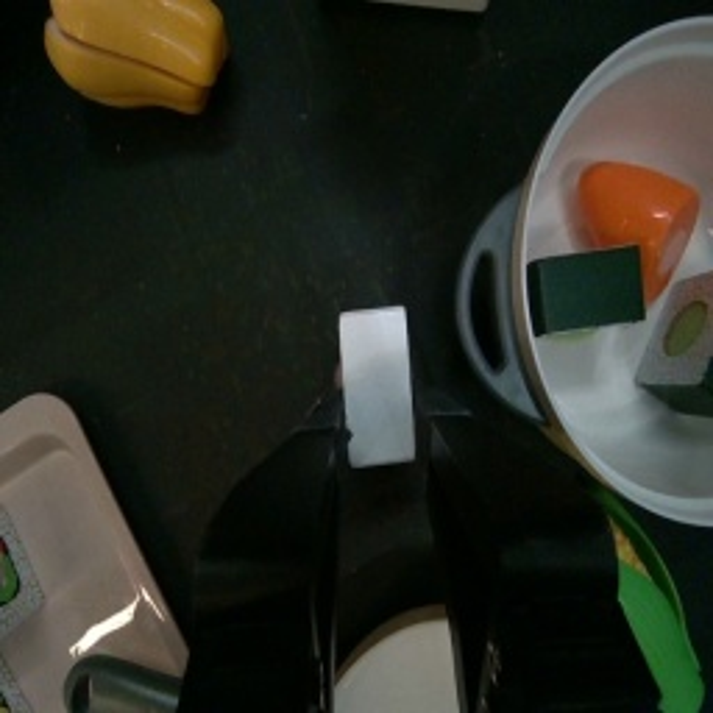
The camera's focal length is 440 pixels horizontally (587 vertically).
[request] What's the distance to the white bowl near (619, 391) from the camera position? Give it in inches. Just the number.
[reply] 7.4
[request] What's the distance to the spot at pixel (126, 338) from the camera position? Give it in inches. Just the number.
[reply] 7.6
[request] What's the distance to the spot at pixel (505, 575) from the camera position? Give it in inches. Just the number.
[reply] 2.8
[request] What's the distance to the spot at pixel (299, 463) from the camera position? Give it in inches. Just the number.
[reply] 3.8
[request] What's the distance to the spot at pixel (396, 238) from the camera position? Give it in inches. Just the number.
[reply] 7.5
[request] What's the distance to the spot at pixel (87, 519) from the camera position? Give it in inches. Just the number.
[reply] 7.5
